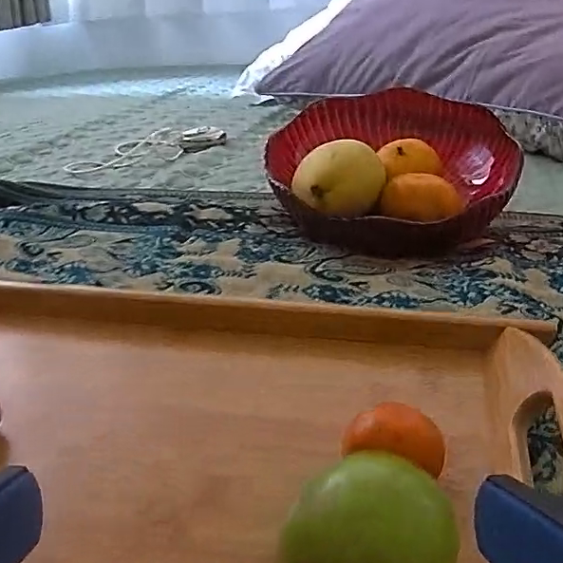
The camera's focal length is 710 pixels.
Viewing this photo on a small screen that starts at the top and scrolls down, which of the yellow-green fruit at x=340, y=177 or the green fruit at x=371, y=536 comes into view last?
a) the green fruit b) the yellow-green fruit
a) the green fruit
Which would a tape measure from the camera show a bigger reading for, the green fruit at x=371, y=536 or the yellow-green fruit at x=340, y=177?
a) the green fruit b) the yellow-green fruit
b) the yellow-green fruit
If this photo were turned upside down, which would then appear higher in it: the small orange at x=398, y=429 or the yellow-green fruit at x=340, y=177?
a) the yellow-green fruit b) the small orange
b) the small orange
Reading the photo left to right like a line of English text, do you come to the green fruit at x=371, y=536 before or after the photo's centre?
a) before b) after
b) after
